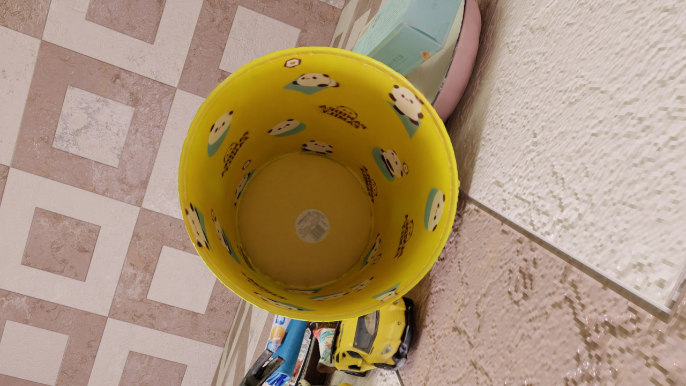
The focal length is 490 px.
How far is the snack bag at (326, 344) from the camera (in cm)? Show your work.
Edge pixels: (324, 322), (323, 373)
Actual span ≈ 5.9 cm
Span in the image = √((324 - 323)² + (373 - 322)²) = 51 px
Depth = focal length · actual span / span in the image = 490 · 5.9 / 51 = 56.7 cm
